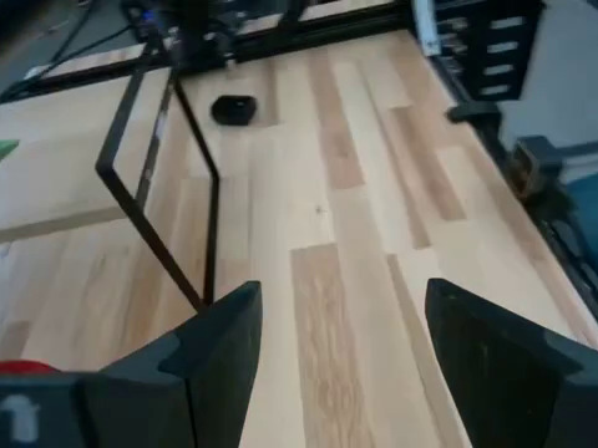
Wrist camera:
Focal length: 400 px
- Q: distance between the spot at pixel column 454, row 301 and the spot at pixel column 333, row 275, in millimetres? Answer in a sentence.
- It comes to 290 mm.
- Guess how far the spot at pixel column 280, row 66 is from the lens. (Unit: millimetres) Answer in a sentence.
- I'd say 677 mm.
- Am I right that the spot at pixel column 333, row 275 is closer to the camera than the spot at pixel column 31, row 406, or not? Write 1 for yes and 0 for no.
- 0
